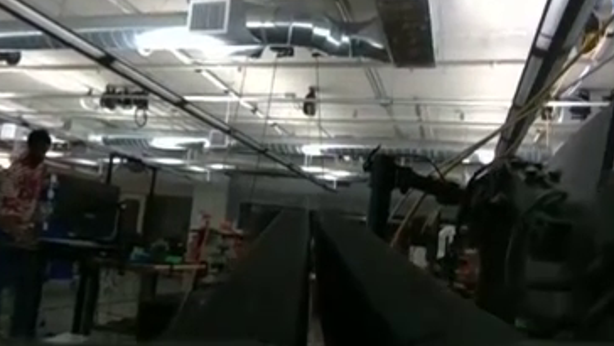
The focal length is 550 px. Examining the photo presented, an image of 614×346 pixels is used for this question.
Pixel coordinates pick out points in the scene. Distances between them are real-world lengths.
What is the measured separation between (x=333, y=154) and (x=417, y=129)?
2.886 feet

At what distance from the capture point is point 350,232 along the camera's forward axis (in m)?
0.093

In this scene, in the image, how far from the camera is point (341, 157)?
17.471ft

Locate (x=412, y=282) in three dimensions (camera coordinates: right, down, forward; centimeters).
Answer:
(1.4, 1.4, 7.5)

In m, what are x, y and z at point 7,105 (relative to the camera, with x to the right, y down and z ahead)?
(-2.941, -0.657, 5.089)

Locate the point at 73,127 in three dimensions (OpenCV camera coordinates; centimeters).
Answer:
(-233.2, -45.2, 524.7)

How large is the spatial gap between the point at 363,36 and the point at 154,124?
243.4 centimetres

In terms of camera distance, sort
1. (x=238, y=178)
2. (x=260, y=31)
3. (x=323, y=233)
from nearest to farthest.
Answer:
(x=323, y=233), (x=260, y=31), (x=238, y=178)

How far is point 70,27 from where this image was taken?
4058mm

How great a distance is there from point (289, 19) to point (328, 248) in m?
3.731

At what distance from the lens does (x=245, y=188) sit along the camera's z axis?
17.128 feet

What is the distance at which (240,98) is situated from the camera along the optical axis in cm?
529.1

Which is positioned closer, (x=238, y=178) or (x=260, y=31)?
(x=260, y=31)

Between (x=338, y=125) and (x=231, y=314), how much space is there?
535.6 cm

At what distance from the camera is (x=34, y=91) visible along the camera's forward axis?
508.3 cm

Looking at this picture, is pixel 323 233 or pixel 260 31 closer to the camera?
pixel 323 233

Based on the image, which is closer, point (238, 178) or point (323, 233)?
point (323, 233)

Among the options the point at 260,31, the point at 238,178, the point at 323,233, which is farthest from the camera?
the point at 238,178

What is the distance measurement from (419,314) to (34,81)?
18.902 feet

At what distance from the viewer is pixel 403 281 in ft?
0.246

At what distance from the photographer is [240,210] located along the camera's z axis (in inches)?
202.90

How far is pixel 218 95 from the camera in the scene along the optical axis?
5242 millimetres
